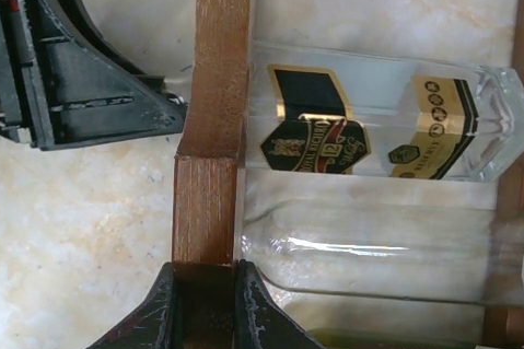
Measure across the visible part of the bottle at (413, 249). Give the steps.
Physical size ~ 7.2 cm
Edges: (410, 299), (416, 206)
Apparent size = sqrt((416 - 410)**2 + (299 - 206)**2) = 93 px
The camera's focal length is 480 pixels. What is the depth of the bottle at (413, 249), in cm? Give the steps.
Distance from the camera = focal length * physical size / apparent size = 480 * 7.2 / 93 = 37.2 cm
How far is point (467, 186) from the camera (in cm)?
36.8
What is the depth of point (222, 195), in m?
0.123
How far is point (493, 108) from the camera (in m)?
0.285
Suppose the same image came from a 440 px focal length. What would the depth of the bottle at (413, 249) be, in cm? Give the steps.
Distance from the camera = focal length * physical size / apparent size = 440 * 7.2 / 93 = 34.1 cm
